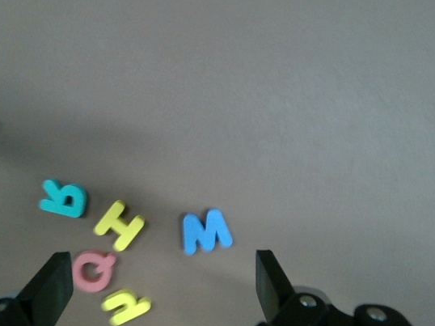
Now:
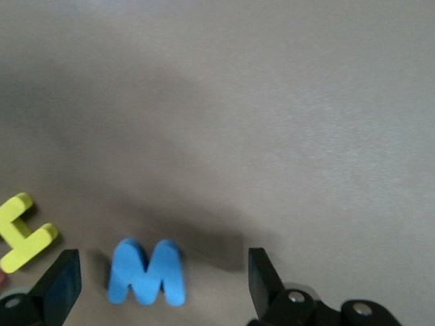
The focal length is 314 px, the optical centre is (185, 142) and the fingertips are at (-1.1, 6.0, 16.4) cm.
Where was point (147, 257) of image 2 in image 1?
[203, 221]
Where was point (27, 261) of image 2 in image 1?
[131, 241]
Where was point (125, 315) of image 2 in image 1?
[197, 262]
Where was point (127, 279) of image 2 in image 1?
[195, 236]
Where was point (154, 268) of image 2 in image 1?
[209, 227]
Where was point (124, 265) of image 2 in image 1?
[191, 228]
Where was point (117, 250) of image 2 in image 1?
[184, 220]
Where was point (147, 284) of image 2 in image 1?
[207, 237]
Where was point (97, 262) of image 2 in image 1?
[173, 232]
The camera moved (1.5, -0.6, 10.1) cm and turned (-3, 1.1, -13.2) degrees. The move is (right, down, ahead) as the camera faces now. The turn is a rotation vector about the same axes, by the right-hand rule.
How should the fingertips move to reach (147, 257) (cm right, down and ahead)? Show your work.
In image 1: (203, 221)
Lens distortion: small
With the camera's turn undone = (203, 221) rotated by (3, -1.1, 13.2) degrees = (180, 205)
Disparity in y = 205 - 257 = -52 px
Pixels from centre = 205 - 142 = 63 px
Depth = (focal length * move down - pixels from centre * move ahead) / disparity = (314 * (-0.6) - 63 * 10.1) / (-52) = (-188.4 - 636.3) / (-52) = -824.7 / (-52) = 15.9 cm
Right of the camera = (x - centre x) * depth / focal length = (147 - 185) * 15.9 / 314 = -1.9 cm
Down from the camera = (y - centre y) * depth / focal length = (257 - 142) * 15.9 / 314 = 5.8 cm
Offset = (right, down, depth) - fingertips = (-1.9, 5.8, 15.9) - (-1.1, 6.0, 16.4) = (-0.8, -0.2, -0.5) cm
If I closed now, would that point be between the fingertips? yes
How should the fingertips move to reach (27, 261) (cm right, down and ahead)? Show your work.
In image 1: (131, 241)
Lens distortion: small
With the camera's turn undone = (131, 241) rotated by (3, -1.1, 13.2) degrees = (106, 208)
Disparity in x = 106 - 27 = 79 px
Pixels from centre = 106 - 185 = -79 px
Depth = (focal length * move right - pixels from centre * move ahead) / disparity = (314 * 1.5 - (-79) * 10.1) / 79 = (471 - (-797.9)) / 79 = 1268.9 / 79 = 16.1 cm
Right of the camera = (x - centre x) * depth / focal length = (27 - 185) * 16.1 / 314 = -8.1 cm
Down from the camera = (y - centre y) * depth / focal length = (261 - 142) * 16.1 / 314 = 6.1 cm
Offset = (right, down, depth) - fingertips = (-8.1, 6.1, 16.1) - (-1.1, 6.0, 16.4) = (-7.0, 0.1, -0.3) cm
If I closed now, would that point be between the fingertips? no
